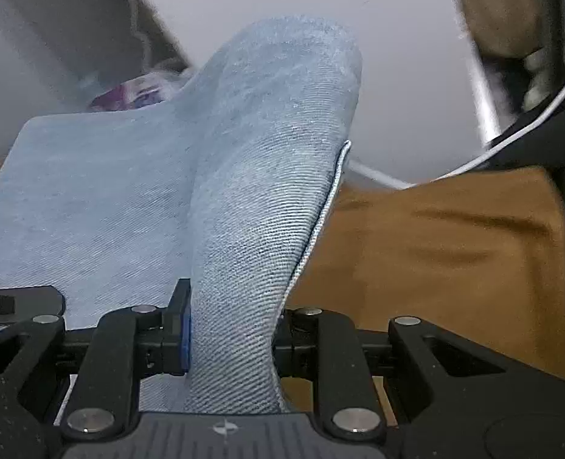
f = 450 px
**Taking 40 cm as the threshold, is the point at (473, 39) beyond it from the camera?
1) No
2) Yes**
2) Yes

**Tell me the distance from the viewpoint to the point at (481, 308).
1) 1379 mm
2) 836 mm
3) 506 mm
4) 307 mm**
4) 307 mm

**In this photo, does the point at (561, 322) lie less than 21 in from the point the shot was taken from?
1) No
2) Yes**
2) Yes

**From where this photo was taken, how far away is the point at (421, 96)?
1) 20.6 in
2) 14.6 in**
2) 14.6 in

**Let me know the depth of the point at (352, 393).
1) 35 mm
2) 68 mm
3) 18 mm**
2) 68 mm

